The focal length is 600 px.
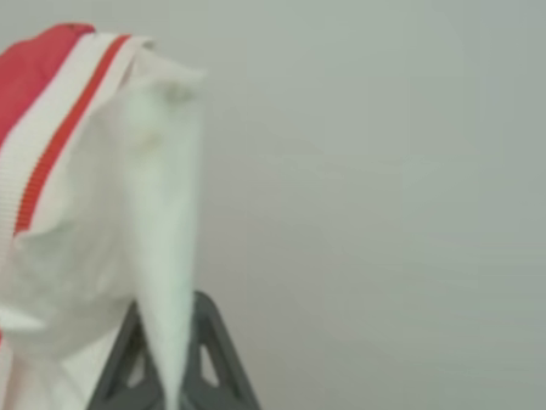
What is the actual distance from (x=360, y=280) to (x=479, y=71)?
0.102m

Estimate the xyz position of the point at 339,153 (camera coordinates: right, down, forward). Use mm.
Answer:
(27, -21, 266)

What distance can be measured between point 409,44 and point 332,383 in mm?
172

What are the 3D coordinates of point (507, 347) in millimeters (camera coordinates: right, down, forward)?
(112, 69, 302)

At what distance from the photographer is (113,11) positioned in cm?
24.3

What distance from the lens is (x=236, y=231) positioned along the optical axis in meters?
0.283

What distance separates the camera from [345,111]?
0.848 feet

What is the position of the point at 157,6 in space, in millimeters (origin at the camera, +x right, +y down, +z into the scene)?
(-47, -79, 243)

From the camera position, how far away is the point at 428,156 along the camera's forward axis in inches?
10.45

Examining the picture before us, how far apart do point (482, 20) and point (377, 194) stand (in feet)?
0.251

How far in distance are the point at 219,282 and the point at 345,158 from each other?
8.6 cm

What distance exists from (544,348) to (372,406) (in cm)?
8.7

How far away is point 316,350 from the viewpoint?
1.014 feet

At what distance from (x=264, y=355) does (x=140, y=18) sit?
0.176 meters

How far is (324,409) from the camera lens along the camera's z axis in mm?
324

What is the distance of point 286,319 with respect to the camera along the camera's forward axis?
30.2 cm

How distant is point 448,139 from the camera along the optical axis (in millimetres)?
262

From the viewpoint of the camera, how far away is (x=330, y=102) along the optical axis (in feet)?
0.842
